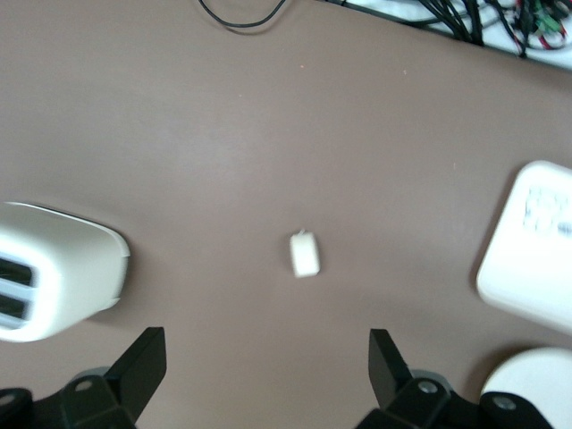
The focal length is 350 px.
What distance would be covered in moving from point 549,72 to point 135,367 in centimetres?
64.4

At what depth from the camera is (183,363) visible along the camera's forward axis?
0.560 metres

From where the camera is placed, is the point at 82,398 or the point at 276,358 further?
the point at 276,358

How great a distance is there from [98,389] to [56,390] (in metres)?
0.623

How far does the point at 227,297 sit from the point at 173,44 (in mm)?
402

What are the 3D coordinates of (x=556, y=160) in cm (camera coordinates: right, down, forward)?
(40.2, -8.7, 51.6)

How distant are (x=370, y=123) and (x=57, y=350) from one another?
2.052 feet

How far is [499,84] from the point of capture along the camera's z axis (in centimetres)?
51.3

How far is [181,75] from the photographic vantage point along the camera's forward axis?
532 mm

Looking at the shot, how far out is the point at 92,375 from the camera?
0.359ft

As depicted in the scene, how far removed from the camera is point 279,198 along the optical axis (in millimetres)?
537

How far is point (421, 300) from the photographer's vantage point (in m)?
0.537

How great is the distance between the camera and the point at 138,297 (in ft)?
1.827

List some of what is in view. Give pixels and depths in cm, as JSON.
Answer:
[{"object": "bun", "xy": [304, 255], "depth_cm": 51.4}]

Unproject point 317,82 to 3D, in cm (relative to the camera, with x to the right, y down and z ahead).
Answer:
(4.4, -20.6, 52.4)

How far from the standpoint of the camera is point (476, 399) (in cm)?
54.1

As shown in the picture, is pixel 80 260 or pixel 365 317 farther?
pixel 365 317
